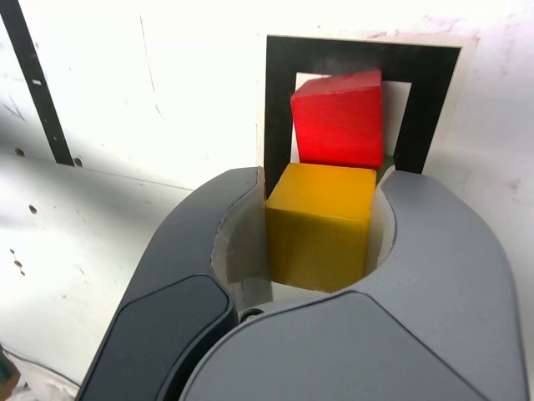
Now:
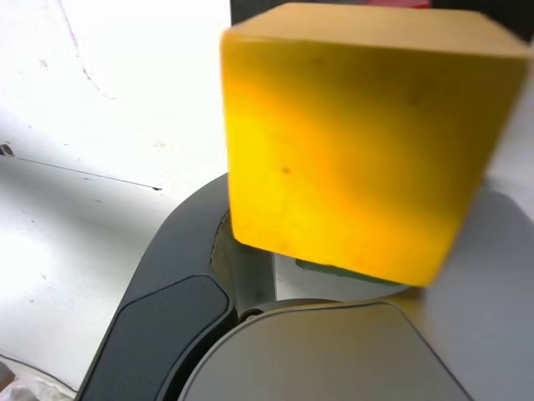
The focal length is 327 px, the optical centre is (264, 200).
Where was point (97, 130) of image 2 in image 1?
[158, 147]
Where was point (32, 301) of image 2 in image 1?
[64, 296]
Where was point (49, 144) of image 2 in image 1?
[115, 158]
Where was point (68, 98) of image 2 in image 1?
[139, 124]
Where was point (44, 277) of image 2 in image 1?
[83, 272]
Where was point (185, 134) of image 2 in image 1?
[227, 150]
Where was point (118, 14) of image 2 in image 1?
[190, 70]
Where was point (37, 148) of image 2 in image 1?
[104, 160]
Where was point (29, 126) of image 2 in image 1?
[102, 144]
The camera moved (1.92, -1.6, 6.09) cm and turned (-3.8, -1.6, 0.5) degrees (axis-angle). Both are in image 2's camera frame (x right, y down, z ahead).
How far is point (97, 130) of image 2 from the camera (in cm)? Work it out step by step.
Same point in image 1: (158, 147)
Lens distortion: small
Corrected for the turn = (158, 147) rotated by (3.8, 1.6, -0.5) degrees = (166, 126)
Shift in x = 166 − 97 = 69 px
Pixels from centre = 166 − 264 = -98 px
Depth = (focal length × move right − pixels from centre × move ahead) ÷ shift = (327 × 1.92 − (-98) × 6.09) ÷ 69 = (627.84 − (-596.82)) ÷ 69 = 1224.66 ÷ 69 = 17.7 cm
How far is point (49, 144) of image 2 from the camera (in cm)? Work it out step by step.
Same point in image 1: (115, 158)
Lens distortion: small
Corrected for the turn = (115, 158) rotated by (3.8, 1.6, -0.5) degrees = (124, 138)
Shift in x = 124 − 49 = 75 px
Pixels from centre = 124 − 264 = -140 px
Depth = (focal length × move right − pixels from centre × move ahead) ÷ shift = (327 × 1.92 − (-140) × 6.09) ÷ 75 = (627.84 − (-852.6)) ÷ 75 = 1480.44 ÷ 75 = 19.7 cm
